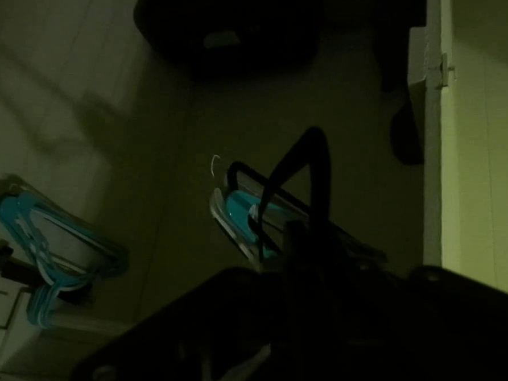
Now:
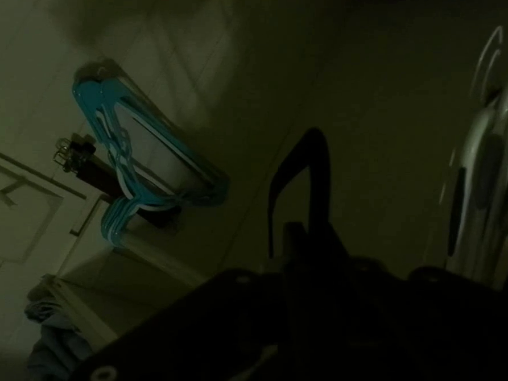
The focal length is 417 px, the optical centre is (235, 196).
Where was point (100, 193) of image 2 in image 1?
[21, 286]
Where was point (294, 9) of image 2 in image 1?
[151, 108]
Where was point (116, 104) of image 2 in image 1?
[31, 211]
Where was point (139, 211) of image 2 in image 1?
[59, 294]
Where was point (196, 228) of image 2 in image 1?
[107, 298]
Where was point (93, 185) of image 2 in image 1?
[15, 280]
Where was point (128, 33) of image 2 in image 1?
[24, 151]
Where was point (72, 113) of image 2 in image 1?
out of view
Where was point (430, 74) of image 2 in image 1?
[260, 142]
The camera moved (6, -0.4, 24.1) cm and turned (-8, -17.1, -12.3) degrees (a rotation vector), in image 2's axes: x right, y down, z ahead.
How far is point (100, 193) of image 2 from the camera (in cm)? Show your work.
Same point in image 1: (21, 286)
Lens distortion: small
Without the rotation = (21, 286) rotated by (8, 17.1, 12.3) degrees = (156, 191)
Shift in x = 156 − 100 = 56 px
Pixels from centre = 156 − 235 = -79 px
Depth = (focal length × move right − pixels from centre × move ahead) / shift = (417 × 6 − (-79) × 24.1) / 56 = (2502 − (-1903.9)) / 56 = 4405.9 / 56 = 78.7 cm
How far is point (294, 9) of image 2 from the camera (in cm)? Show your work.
Same point in image 1: (151, 108)
Lens distortion: small
Without the rotation = (151, 108) rotated by (8, 17.1, 12.3) degrees = (303, 43)
Shift in y = 43 − 9 = 34 px
Pixels from centre = 43 − 196 = -153 px
Depth = (focal length × move down − pixels from centre × move ahead) / shift = (417 × (-0.4) − (-153) × 24.1) / 34 = (-166.8 − (-3687.3)) / 34 = 3520.5 / 34 = 103.5 cm
